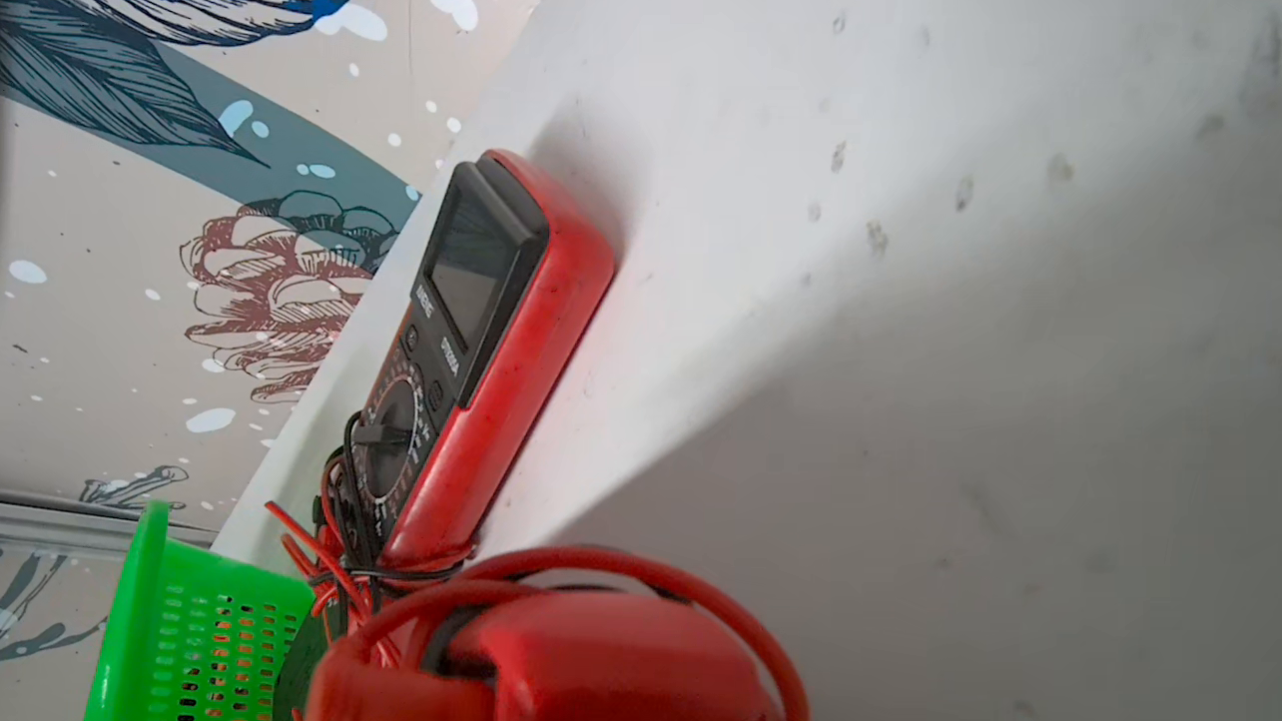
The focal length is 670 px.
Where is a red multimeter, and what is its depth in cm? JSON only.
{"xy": [518, 265], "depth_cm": 20.5}
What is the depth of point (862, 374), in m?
0.14
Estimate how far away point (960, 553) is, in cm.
11.7
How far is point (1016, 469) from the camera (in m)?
0.11
